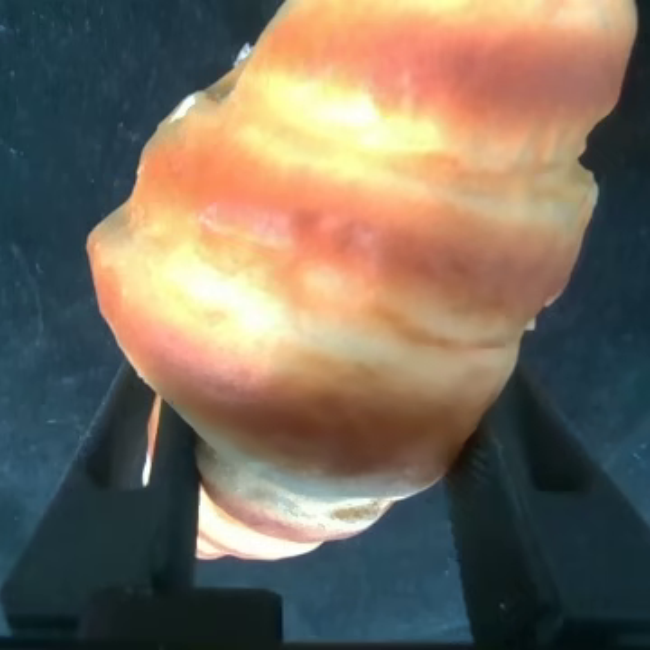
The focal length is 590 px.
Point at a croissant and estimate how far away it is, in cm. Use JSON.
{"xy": [333, 251], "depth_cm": 6.8}
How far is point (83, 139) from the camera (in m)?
0.103
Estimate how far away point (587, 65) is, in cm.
6.7
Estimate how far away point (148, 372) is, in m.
0.080
